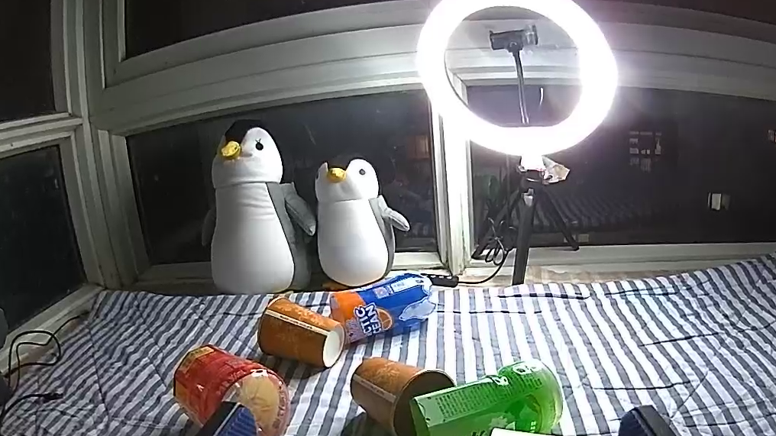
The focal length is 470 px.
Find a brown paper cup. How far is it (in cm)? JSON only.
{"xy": [299, 333], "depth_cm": 52.4}
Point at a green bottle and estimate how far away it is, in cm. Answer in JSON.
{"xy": [519, 398], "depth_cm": 38.1}
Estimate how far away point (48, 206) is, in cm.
71.8
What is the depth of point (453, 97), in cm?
64.8
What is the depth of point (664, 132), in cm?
76.7
